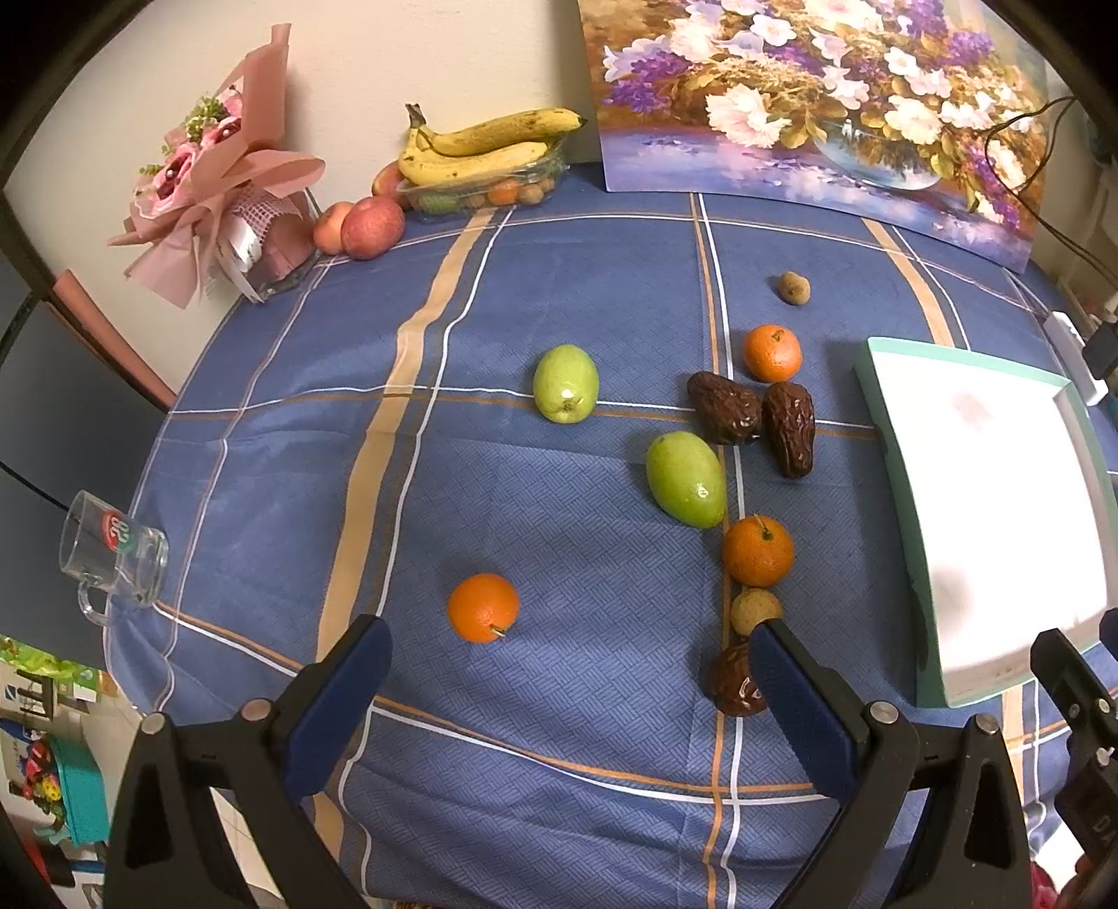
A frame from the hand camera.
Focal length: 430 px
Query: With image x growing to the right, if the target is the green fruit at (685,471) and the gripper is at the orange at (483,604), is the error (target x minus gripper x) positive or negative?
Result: positive
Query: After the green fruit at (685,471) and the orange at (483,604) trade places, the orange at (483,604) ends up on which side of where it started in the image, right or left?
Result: right
